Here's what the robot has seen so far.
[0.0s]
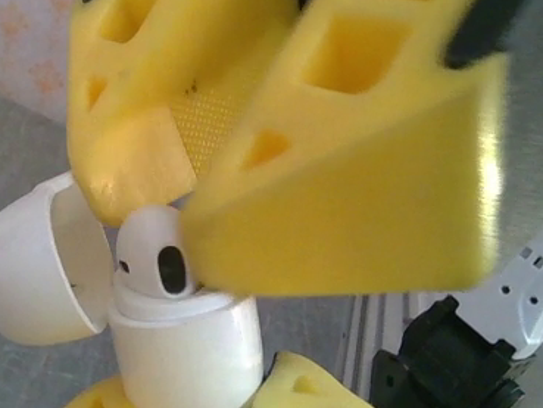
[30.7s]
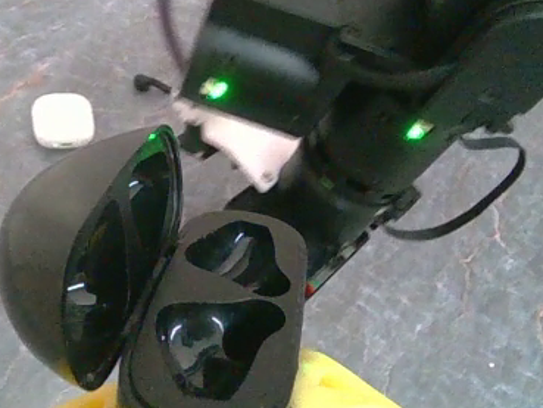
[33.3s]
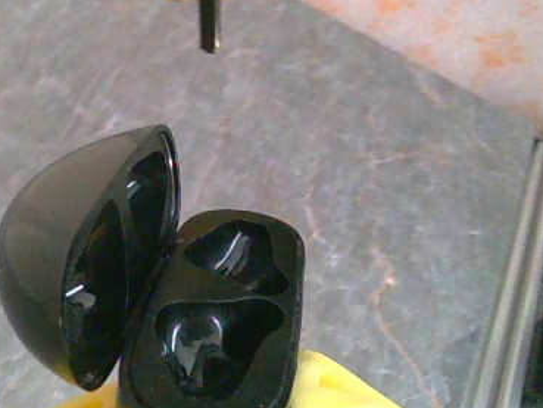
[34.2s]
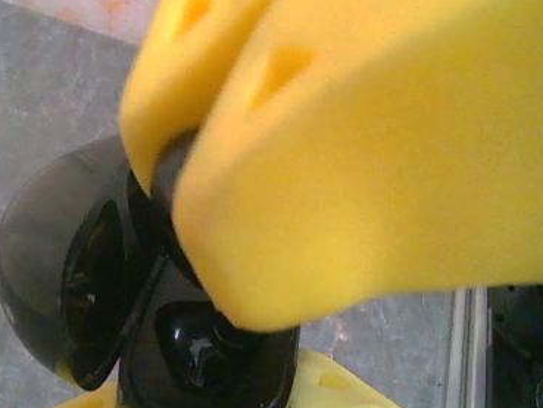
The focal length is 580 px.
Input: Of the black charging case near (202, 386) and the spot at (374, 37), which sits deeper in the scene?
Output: The black charging case near (202, 386).
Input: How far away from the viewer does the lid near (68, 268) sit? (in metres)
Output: 0.059m.
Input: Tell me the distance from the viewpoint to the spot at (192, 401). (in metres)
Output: 0.063m.
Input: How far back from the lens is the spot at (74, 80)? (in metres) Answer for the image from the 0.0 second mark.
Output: 0.088m.
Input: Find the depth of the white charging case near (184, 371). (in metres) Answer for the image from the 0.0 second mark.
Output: 0.073m.
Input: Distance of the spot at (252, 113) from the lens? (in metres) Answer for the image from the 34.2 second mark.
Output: 0.043m.
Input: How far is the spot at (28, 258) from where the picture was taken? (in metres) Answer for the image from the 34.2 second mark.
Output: 0.060m.
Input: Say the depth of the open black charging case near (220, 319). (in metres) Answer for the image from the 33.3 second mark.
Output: 0.078m.
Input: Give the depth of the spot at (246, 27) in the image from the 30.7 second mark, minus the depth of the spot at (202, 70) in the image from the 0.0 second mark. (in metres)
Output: 0.134m.
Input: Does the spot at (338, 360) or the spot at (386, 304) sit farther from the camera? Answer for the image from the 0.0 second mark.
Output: The spot at (386, 304).
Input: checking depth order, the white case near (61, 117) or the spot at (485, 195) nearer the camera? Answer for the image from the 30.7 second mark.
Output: The white case near (61, 117).
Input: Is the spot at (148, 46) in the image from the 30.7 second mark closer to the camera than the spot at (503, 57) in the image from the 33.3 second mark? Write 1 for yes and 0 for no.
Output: 1
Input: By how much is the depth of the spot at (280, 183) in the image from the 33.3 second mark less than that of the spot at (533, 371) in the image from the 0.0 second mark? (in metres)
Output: 0.227m.
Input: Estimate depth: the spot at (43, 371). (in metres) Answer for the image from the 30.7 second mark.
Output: 0.332m.
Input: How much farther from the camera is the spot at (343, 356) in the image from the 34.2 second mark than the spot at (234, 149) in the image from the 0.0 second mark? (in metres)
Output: 0.389m.
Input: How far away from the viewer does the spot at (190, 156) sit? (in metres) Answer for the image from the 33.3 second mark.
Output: 0.477m.
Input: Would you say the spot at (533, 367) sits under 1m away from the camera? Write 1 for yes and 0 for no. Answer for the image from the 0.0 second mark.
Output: 1
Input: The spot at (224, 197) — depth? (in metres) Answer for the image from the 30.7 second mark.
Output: 0.441m.
